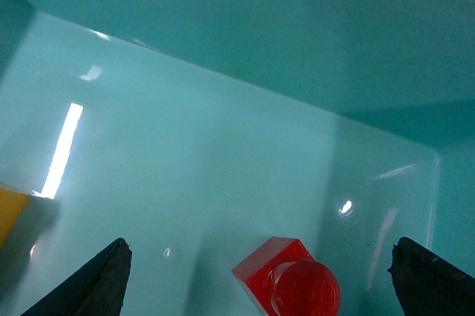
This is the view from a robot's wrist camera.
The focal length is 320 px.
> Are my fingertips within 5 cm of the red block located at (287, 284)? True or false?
true
